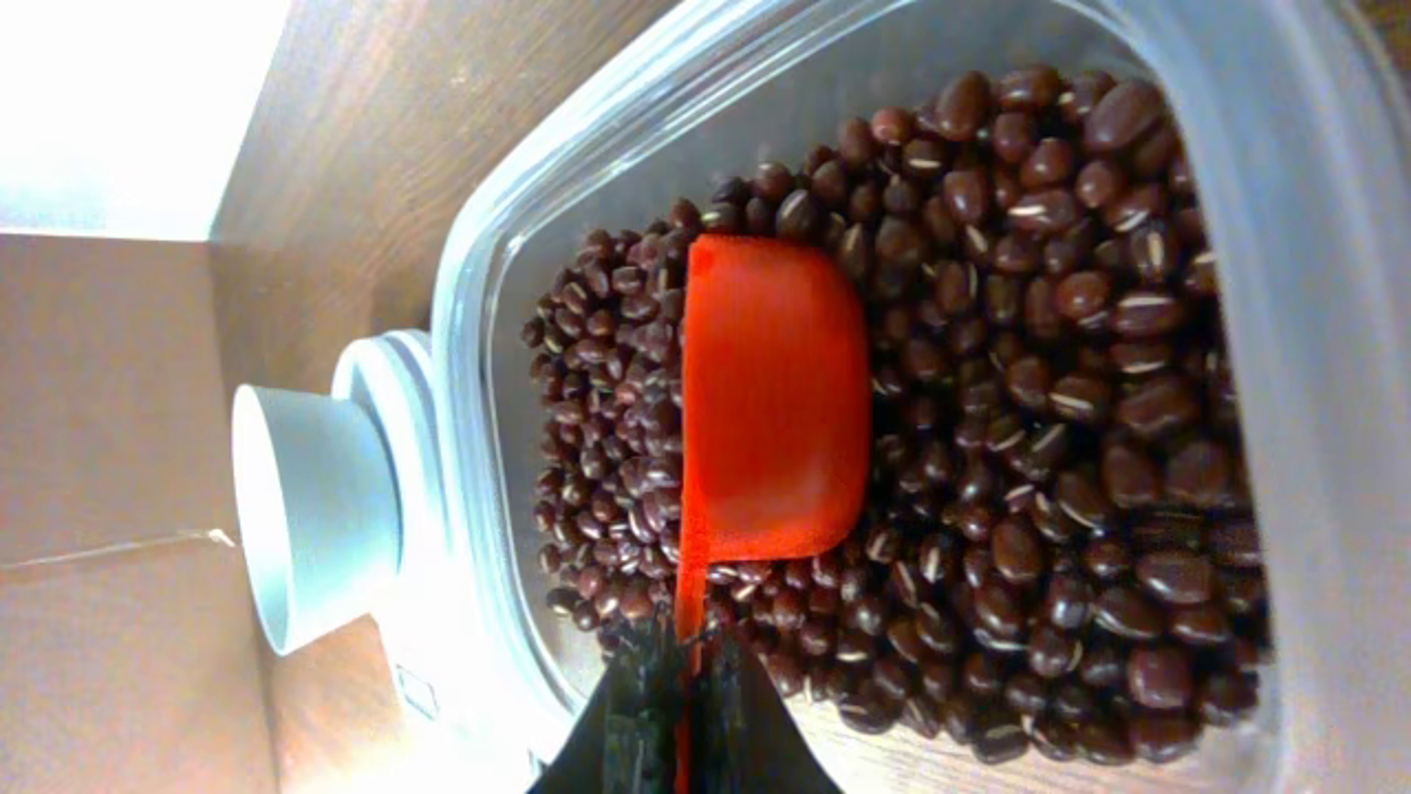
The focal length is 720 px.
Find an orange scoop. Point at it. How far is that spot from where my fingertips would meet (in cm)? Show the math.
Where the fingertips would meet: at (698, 658), depth ≈ 9.5 cm
Orange scoop: at (777, 411), depth ≈ 10.1 cm
Ahead = object depth - fingertip depth = 10.1 - 9.5 = 0.6 cm
Right of the fingertips ≈ 1.1 cm
Down from the fingertips ≈ -3.3 cm
Total distance = √(ahead² + right² + down²) = √(0.6² + 1.1² + (-3.3)²) = 3.5 cm
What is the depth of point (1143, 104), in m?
0.08
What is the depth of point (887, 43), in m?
0.09
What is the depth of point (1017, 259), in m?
0.09
